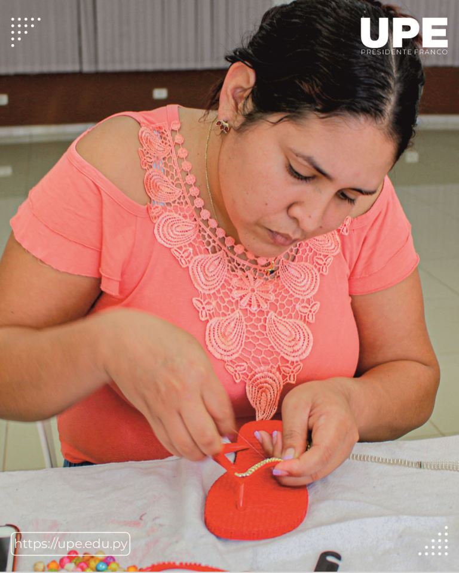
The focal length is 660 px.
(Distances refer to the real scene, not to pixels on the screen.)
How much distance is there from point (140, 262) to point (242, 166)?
0.25m

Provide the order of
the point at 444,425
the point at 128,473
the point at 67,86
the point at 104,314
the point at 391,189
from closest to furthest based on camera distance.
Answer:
the point at 104,314 → the point at 128,473 → the point at 391,189 → the point at 444,425 → the point at 67,86

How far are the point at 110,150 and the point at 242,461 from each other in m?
0.52

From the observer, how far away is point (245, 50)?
957 mm

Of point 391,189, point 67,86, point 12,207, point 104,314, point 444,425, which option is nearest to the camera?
point 104,314

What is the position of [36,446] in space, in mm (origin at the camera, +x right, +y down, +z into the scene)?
(-660, 546, 2268)

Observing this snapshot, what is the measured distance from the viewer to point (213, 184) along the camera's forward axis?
1.12 metres

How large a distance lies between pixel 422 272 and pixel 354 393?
8.76 ft

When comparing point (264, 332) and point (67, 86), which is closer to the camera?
point (264, 332)

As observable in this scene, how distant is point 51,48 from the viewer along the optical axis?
20.5 feet

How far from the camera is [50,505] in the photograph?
90 centimetres

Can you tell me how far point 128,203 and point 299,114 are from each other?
0.32m

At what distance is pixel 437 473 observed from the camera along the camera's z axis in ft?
3.24

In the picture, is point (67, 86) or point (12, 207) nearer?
point (12, 207)

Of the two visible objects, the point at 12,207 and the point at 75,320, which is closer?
the point at 75,320

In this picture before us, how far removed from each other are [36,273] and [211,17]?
600 centimetres

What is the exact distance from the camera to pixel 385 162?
912 mm

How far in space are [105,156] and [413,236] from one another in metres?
3.37

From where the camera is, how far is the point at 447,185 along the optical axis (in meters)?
5.27

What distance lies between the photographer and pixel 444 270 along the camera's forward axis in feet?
11.9

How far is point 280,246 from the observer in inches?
38.8

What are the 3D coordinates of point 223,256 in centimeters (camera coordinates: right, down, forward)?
(-1, -5, 110)

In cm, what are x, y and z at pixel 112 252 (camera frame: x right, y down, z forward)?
(-18, -5, 102)
